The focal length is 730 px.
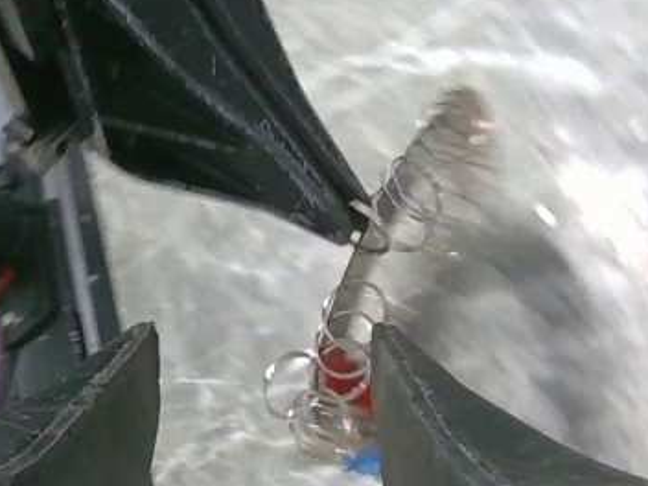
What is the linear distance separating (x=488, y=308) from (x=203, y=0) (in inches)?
8.20

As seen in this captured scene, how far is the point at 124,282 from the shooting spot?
1.605ft

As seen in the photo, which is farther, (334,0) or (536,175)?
(334,0)

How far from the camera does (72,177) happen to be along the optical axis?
581 millimetres

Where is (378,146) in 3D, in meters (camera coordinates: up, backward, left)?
(0.055, -0.415, -0.030)

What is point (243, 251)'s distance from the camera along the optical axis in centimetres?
43.9

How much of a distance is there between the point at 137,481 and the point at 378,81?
350 mm

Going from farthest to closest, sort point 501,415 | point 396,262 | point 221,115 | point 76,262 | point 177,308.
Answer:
point 76,262
point 177,308
point 396,262
point 221,115
point 501,415

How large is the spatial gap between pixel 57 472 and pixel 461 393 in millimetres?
55

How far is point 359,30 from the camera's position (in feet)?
1.523

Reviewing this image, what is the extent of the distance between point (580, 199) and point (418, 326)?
95 millimetres

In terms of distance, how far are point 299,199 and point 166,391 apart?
0.836 ft

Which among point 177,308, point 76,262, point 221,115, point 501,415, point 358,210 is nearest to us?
point 501,415

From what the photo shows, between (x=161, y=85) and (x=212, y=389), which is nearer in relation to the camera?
(x=161, y=85)

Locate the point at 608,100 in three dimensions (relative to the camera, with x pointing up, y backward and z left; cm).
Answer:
(6.8, -34.9, -13.4)

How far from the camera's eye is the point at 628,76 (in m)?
0.348

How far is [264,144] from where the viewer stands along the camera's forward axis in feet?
0.640

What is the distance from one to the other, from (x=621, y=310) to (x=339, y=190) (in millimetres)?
159

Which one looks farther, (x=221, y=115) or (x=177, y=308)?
(x=177, y=308)

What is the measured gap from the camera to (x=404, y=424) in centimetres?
10.4

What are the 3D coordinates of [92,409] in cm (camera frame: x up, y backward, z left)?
(-2.2, -9.6, 3.1)

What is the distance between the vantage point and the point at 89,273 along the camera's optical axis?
1.699 feet

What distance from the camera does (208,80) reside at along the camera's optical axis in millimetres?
184
